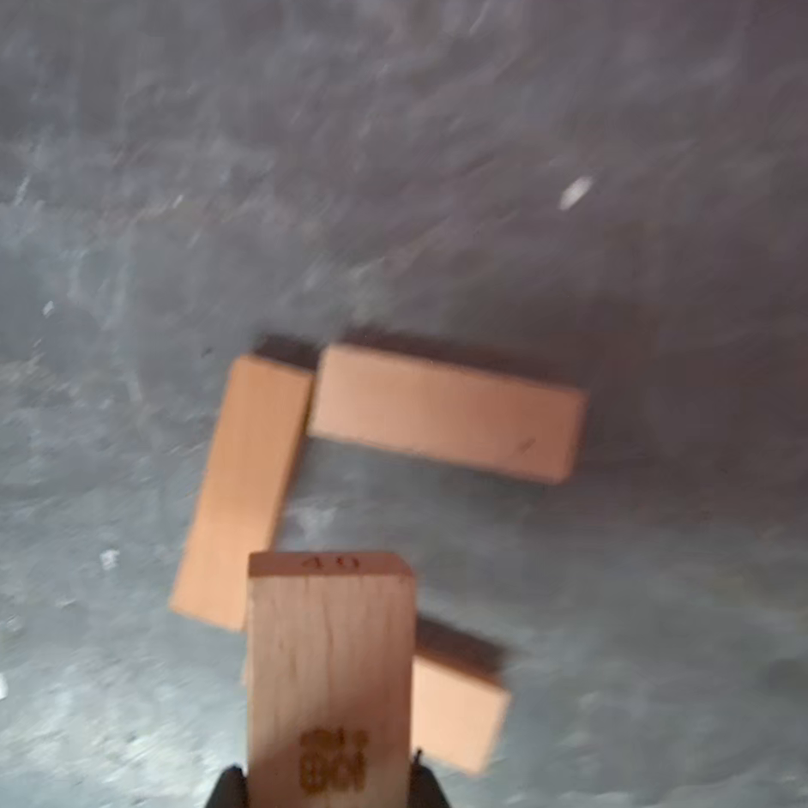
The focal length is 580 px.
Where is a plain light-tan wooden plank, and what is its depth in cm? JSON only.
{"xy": [332, 606], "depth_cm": 8.5}
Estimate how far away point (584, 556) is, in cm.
17.9
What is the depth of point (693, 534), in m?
0.18
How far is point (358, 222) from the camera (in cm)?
18.4
